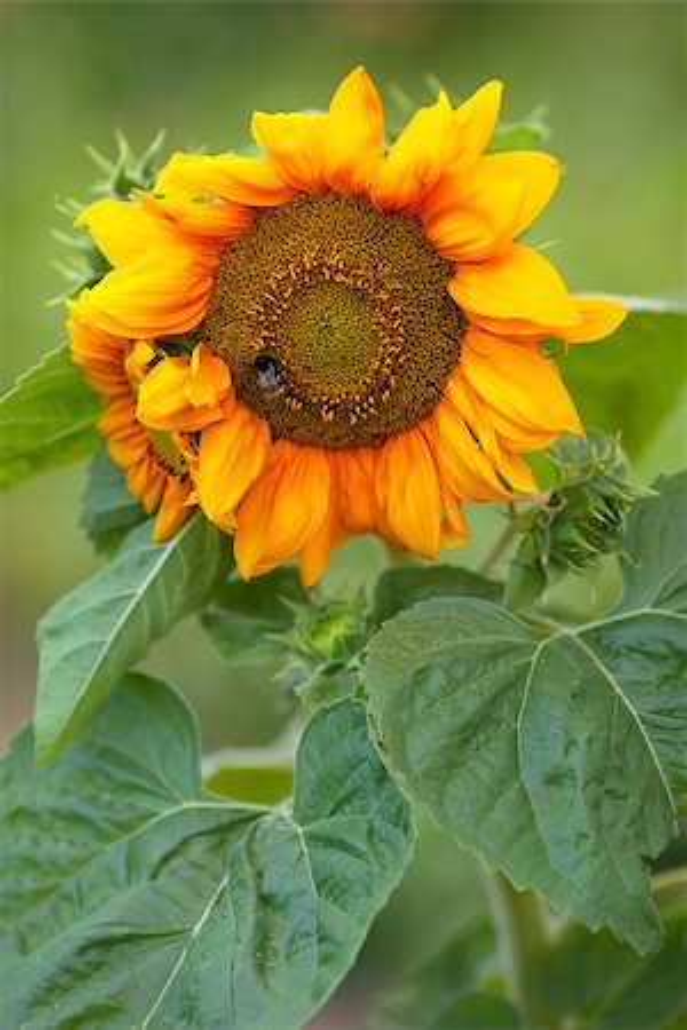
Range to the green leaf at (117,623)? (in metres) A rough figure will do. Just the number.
0.89
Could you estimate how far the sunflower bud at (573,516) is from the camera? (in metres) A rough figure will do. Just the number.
0.87
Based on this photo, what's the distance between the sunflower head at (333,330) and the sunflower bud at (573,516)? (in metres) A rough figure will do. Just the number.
0.10
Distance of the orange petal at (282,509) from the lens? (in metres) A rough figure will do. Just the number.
0.88
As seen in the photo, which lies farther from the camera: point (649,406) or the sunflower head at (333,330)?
point (649,406)
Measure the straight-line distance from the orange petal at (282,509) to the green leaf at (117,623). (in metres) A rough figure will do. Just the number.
0.07
